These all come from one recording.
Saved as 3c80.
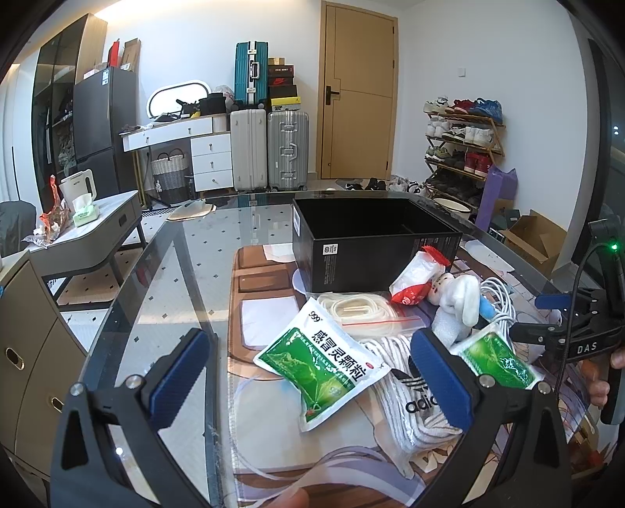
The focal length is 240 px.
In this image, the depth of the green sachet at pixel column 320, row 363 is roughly 6.1 in.
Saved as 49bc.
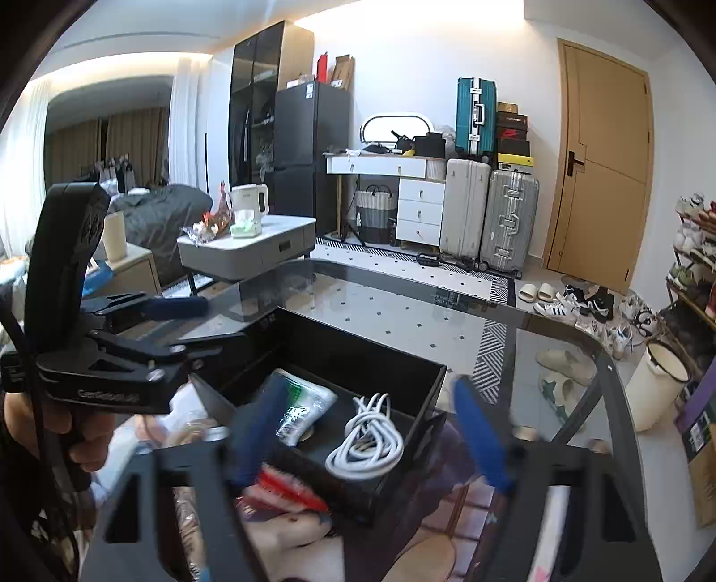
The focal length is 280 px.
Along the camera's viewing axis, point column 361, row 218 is 88.6 in out.
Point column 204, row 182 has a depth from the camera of 109.1 in.
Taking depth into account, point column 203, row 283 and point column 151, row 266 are 35.2 in apart.
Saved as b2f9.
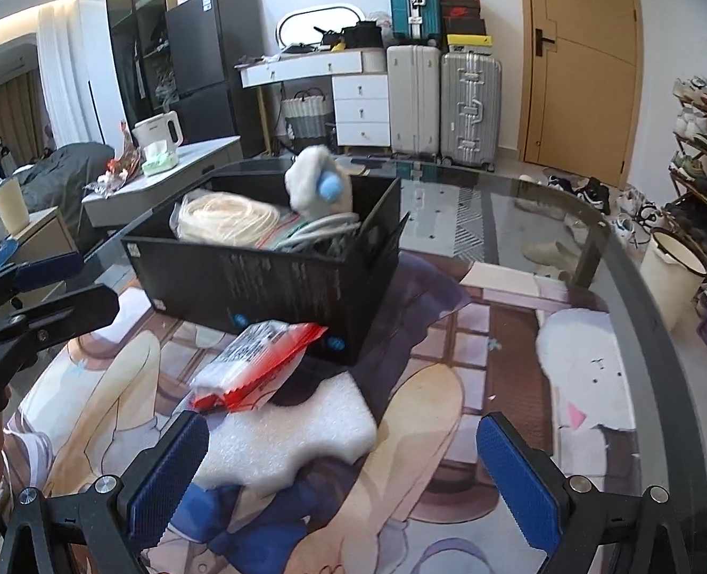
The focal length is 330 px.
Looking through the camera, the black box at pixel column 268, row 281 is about 6.6 in away.
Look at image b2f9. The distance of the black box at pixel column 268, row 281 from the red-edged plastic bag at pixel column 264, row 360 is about 1.8 in.
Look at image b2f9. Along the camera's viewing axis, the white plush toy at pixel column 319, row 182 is 6.6 in out.
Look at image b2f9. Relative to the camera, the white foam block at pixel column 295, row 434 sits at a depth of 5.2 in.
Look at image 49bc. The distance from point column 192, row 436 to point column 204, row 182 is 145.6 in.
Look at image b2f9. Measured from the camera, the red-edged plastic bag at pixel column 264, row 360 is 5.5 in away.
